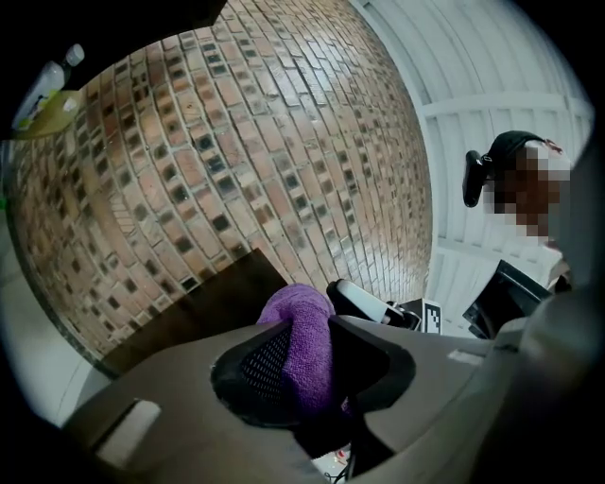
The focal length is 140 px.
depth from camera for the surface at [399, 181] -> 706 millimeters
So how far away from us is the surface at [198, 260] in this picture? -> 349 millimeters
Camera-to-surface at [226, 241] range? -> 378 millimeters
Estimate the distance from the camera to the surface at [361, 201]. -> 589 millimeters
Please report the distance between the lens and the surface at [181, 166]. -> 276 millimeters
Guess how far the surface at [193, 251] is from the lens. -> 338 millimeters
How far from the camera would you say the surface at [205, 279] is? -> 368 millimeters
